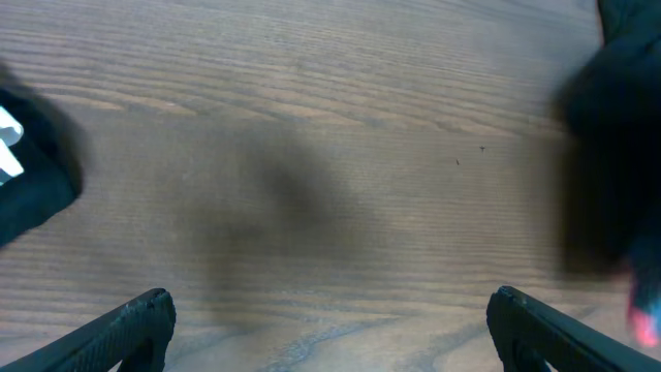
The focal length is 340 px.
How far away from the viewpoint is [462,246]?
300 mm

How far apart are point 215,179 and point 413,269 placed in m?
0.183

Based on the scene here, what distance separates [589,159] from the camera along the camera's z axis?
0.377 meters

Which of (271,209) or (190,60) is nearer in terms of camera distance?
(271,209)

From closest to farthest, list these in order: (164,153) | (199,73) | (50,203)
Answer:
(50,203), (164,153), (199,73)

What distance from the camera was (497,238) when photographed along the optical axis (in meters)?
0.311

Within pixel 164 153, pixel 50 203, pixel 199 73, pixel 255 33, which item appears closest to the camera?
pixel 50 203

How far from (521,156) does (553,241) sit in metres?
0.094

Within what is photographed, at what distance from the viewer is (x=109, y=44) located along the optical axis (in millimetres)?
318

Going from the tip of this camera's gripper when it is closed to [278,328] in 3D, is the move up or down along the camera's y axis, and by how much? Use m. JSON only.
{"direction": "down", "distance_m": 0.069}

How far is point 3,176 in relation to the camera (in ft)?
0.602

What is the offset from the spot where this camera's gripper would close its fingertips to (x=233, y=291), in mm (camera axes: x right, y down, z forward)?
(-73, 44, 153)

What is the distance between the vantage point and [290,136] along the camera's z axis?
0.314 metres

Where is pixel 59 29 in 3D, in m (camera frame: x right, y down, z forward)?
(-0.260, -0.149, 0.315)

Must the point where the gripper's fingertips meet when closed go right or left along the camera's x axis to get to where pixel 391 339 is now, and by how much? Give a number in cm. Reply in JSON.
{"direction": "right", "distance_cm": 4.6}

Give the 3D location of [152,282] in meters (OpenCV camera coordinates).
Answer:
(-0.131, 0.069, 0.240)

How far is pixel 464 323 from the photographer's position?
27.1cm

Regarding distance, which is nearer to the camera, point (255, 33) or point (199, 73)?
point (199, 73)

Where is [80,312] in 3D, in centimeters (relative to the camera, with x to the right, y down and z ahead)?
(-17.1, 8.5, 22.4)

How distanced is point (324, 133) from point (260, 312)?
0.554ft

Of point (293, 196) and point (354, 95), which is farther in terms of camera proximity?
point (354, 95)

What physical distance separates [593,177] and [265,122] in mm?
358

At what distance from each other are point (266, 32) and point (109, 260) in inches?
10.59

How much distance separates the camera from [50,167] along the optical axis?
23.1 centimetres

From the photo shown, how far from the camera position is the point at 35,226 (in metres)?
0.239

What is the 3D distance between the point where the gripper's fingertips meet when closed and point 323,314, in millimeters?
170

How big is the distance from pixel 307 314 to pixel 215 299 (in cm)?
6.8
